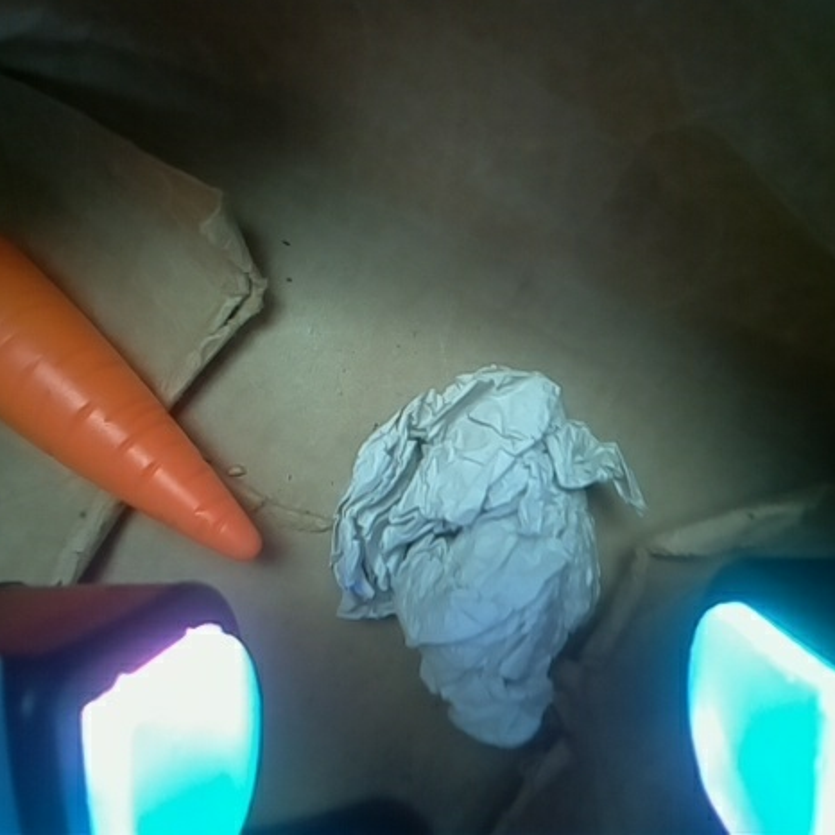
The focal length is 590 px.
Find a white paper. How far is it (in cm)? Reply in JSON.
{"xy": [466, 534], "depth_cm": 9.5}
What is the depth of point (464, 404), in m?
0.100
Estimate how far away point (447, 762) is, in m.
0.122
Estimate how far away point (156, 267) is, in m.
0.130
